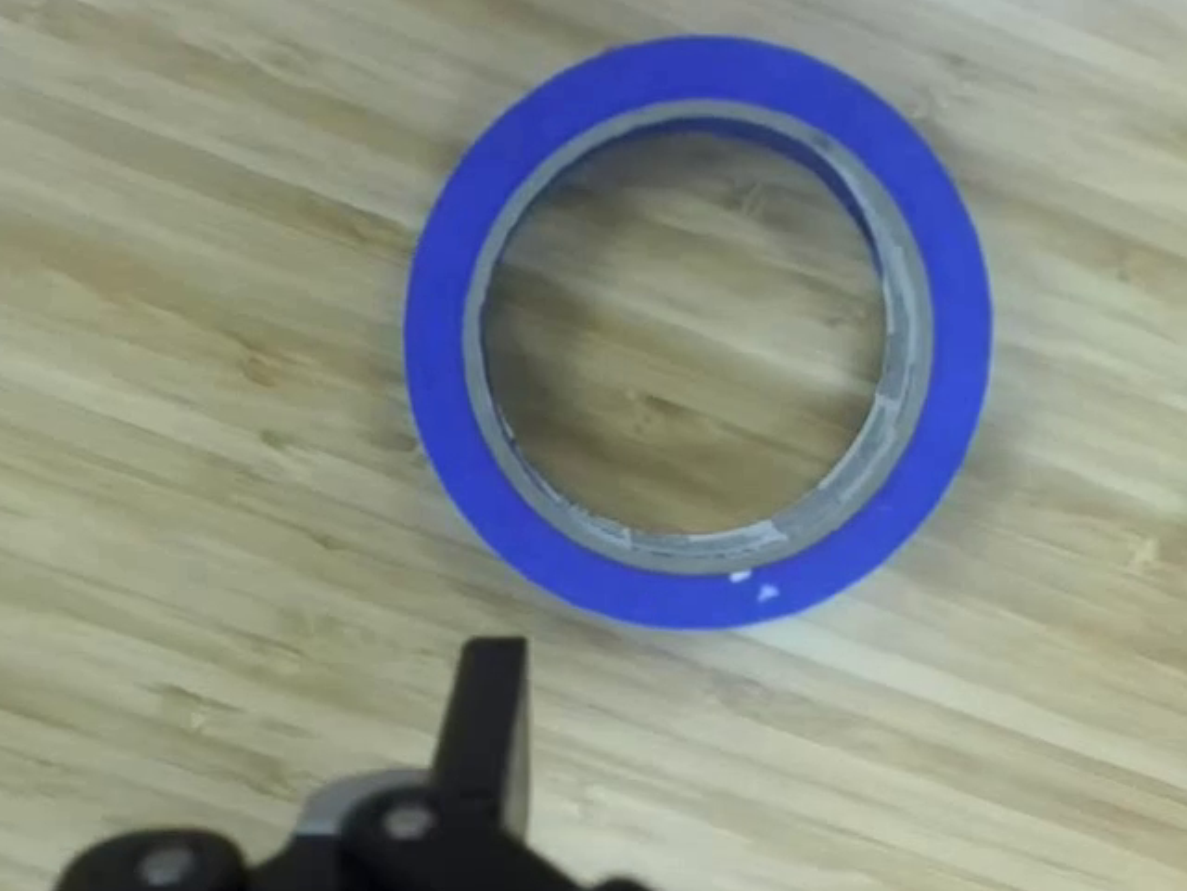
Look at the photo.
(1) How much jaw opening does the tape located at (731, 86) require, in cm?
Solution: My estimate is 10.2 cm.
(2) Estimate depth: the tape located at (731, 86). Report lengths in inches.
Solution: The tape located at (731, 86) sits about 9.0 in away.
